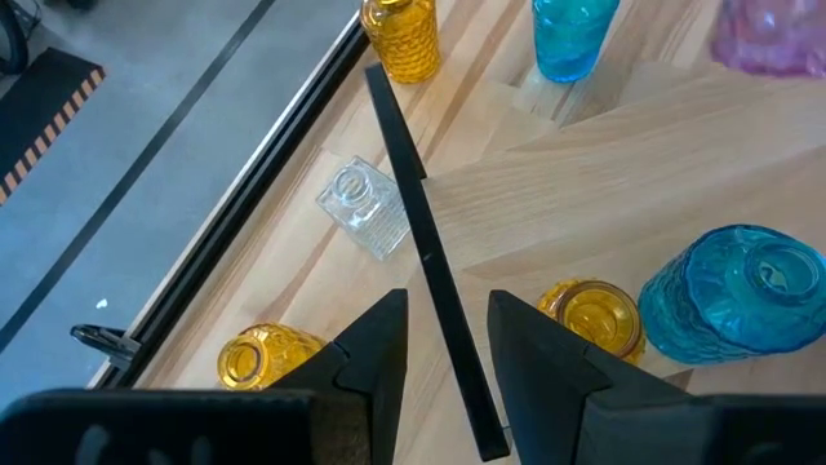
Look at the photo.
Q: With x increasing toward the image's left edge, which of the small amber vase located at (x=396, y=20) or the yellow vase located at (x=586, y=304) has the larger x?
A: the small amber vase
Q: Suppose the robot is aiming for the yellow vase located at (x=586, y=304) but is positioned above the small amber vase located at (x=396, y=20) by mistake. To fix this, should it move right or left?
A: right
